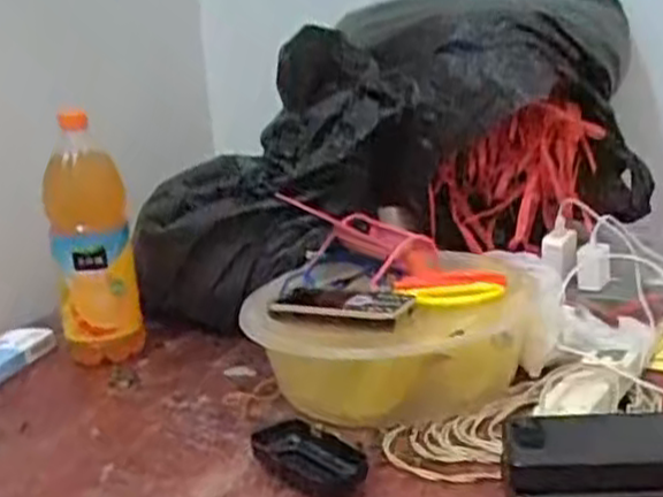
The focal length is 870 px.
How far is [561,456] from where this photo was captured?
0.594 metres

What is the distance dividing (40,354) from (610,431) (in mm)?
642

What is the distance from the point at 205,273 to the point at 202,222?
65 mm

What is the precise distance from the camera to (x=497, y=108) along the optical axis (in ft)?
3.256

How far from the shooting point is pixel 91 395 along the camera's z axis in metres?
0.875

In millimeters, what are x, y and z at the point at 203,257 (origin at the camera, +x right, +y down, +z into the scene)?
(-148, 10, 1012)

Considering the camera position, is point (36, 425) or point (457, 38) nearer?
point (36, 425)

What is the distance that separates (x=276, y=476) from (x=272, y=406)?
126mm

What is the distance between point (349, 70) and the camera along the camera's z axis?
1076mm

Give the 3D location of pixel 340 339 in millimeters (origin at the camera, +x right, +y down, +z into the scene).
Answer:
(7, 77, 732)

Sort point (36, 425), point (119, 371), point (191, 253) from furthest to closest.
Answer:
point (191, 253)
point (119, 371)
point (36, 425)

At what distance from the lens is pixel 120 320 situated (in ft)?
3.080

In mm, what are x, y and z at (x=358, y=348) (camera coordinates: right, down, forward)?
(23, 84, 732)

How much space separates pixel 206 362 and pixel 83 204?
0.719ft

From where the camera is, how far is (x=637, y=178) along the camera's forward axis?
1000 millimetres

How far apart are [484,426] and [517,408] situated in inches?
1.27

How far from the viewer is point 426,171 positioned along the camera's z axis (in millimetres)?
972

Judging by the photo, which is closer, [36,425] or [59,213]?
[36,425]

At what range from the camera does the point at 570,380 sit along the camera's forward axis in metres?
0.735

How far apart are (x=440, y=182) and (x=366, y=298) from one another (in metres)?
0.279

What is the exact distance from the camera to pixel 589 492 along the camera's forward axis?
0.587 metres

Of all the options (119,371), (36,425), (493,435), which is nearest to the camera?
(493,435)

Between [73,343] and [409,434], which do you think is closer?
[409,434]
